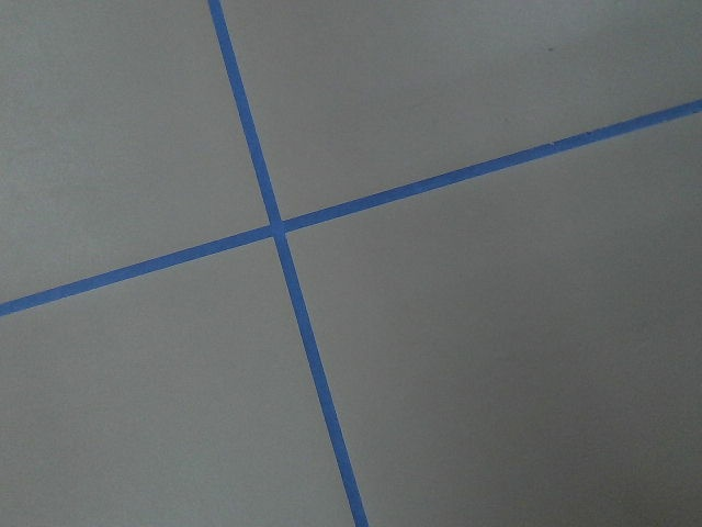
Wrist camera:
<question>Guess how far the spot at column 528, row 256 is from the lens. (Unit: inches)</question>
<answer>16.3</answer>
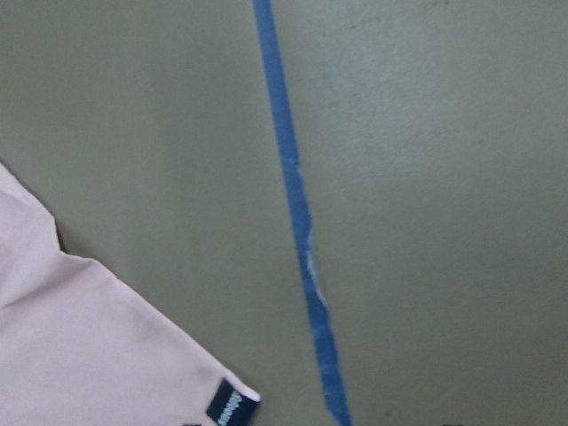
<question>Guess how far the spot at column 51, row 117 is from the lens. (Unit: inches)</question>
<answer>9.7</answer>
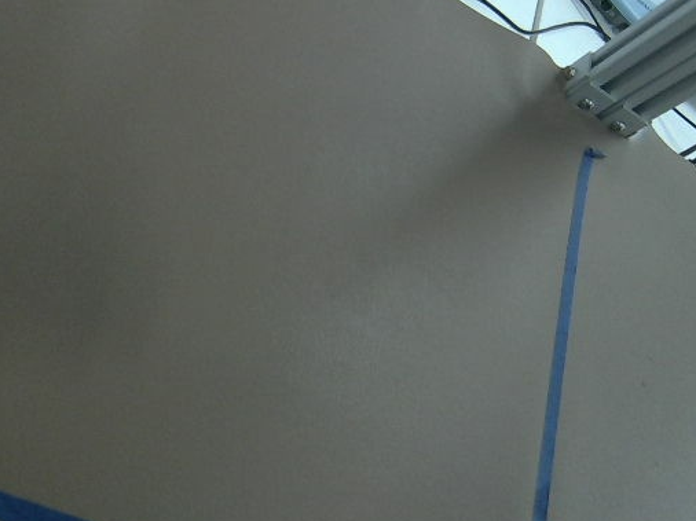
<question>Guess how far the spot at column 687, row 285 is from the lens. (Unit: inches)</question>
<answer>19.1</answer>
